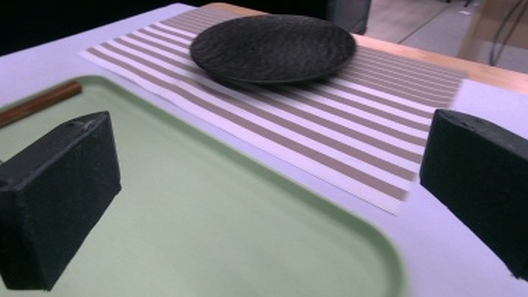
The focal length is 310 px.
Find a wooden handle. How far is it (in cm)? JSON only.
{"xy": [70, 89], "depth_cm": 33.8}
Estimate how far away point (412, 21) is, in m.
2.44
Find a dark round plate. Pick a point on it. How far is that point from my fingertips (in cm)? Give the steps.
Where the fingertips would meet: at (271, 145), depth ≈ 11.2 cm
Dark round plate: at (275, 48), depth ≈ 41.1 cm
Ahead = object depth - fingertip depth = 41.1 - 11.2 = 29.9 cm
Right of the fingertips ≈ 2.9 cm
Down from the fingertips ≈ -11.1 cm
Straight-line distance = √(ahead² + right² + down²) = √(29.9² + 2.9² + (-11.1)²) = 32.0 cm
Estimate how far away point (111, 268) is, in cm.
18.5
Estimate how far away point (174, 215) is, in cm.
21.2
